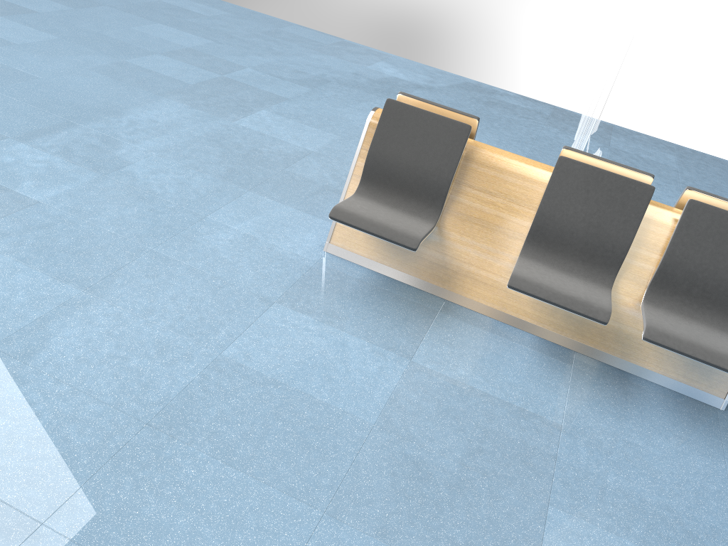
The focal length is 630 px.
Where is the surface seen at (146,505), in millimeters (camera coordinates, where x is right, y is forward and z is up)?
(-709, 2059, -760)

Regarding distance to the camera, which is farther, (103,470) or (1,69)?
(1,69)

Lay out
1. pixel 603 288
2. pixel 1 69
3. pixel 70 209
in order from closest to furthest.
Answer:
1. pixel 603 288
2. pixel 70 209
3. pixel 1 69

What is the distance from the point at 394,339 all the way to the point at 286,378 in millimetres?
641

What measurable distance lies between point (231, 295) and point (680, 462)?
2209 mm

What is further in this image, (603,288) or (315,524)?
(603,288)

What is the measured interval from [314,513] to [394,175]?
75.2 inches

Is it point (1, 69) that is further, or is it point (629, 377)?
point (1, 69)

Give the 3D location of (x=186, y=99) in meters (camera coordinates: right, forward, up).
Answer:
(-1.50, 5.33, 1.47)

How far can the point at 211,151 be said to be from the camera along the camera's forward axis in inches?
178

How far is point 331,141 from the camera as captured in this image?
17.2ft

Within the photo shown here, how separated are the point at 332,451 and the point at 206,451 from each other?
471mm

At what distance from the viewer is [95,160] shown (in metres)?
4.03

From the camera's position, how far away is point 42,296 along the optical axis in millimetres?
2815

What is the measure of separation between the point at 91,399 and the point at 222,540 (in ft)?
2.58

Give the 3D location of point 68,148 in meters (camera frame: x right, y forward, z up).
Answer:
(-1.91, 4.08, 0.80)

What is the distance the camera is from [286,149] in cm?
486

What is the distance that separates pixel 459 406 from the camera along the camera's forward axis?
280cm

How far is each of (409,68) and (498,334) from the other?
5.48 metres

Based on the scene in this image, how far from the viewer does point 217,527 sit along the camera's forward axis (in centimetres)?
205

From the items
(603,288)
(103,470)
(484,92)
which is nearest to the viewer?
(103,470)

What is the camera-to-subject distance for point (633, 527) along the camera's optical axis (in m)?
2.42

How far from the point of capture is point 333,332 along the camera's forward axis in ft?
10.0
